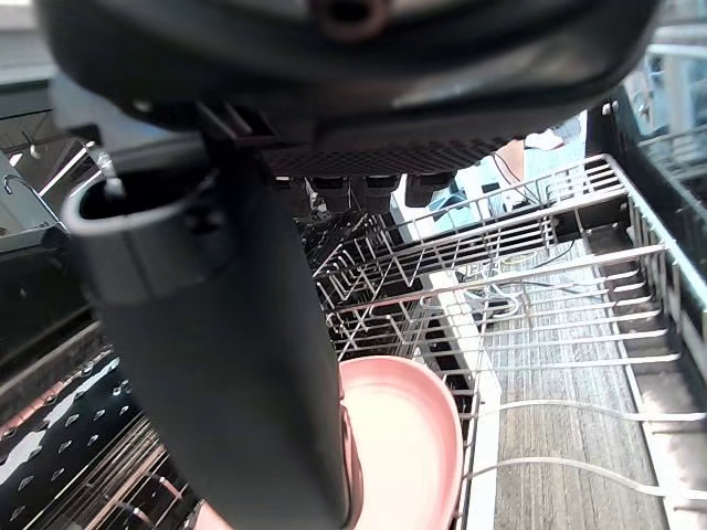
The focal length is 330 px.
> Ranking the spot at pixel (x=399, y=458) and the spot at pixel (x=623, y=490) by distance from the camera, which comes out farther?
The spot at pixel (x=399, y=458)
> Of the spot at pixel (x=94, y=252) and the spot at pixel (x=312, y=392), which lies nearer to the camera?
The spot at pixel (x=94, y=252)
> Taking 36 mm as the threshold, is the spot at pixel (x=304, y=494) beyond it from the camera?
Yes
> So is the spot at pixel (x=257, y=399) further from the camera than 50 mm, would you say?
Yes
